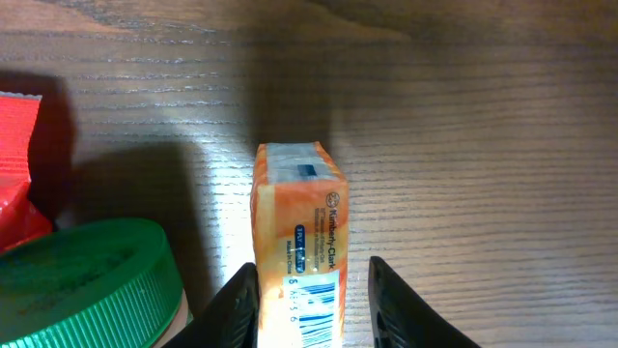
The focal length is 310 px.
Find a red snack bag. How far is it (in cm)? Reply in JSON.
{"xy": [24, 225], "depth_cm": 11.1}
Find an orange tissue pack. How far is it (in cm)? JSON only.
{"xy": [299, 192], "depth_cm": 7.9}
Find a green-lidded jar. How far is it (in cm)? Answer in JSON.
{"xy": [93, 294], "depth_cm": 8.5}
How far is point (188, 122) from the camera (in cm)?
12.1
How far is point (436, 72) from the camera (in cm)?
12.5
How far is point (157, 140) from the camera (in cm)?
12.2
